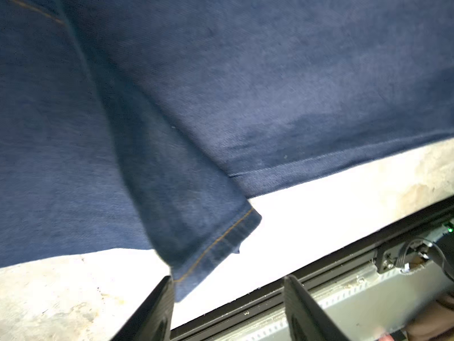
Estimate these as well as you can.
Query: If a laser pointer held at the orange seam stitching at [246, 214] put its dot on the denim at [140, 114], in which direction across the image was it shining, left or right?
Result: Left
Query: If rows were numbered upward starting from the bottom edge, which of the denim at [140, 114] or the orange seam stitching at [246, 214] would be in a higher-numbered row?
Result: The denim
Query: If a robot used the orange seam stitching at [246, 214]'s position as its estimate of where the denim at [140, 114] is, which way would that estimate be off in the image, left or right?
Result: Right
